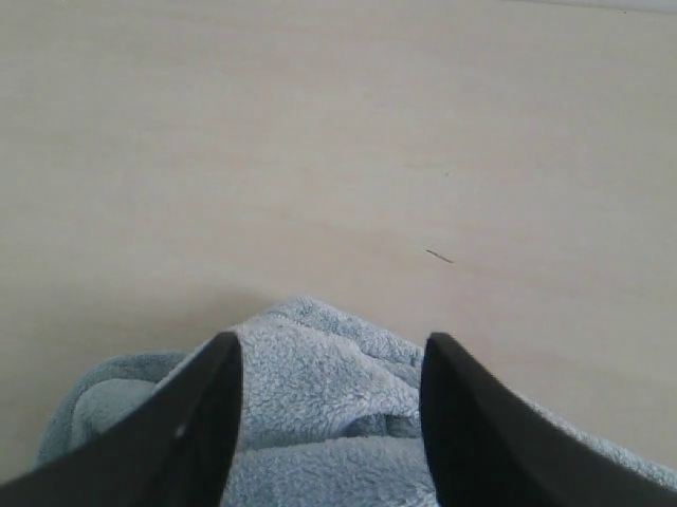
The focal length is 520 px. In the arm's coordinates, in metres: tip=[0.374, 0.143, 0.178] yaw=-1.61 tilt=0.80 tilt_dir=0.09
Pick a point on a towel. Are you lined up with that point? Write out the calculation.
Towel: at (330, 427)
Where the gripper would land, going straight down: (365, 420)
Offset right in the image: about -0.015 m
Offset up in the image: about -0.003 m
Image right, in the arm's axes = (cos(yaw), sin(yaw)) = (cos(-1.61), sin(-1.61)) = (-0.039, -0.999)
Image up, in the arm's axes = (-sin(yaw), cos(yaw)) = (0.999, -0.039)
Move = offset right * image right + offset up * image up = -0.015 * (-0.039, -0.999) + (-0.003) * (0.999, -0.039) = (-0.002, 0.015) m
Target = tip + move = (0.374, 0.143) + (-0.002, 0.015) = (0.372, 0.158) m
Length of the move = sqrt((-0.002)^2 + 0.015^2) = 0.015 m
Lined up (within 0.02 m)? 0.015 < 0.02, so yes
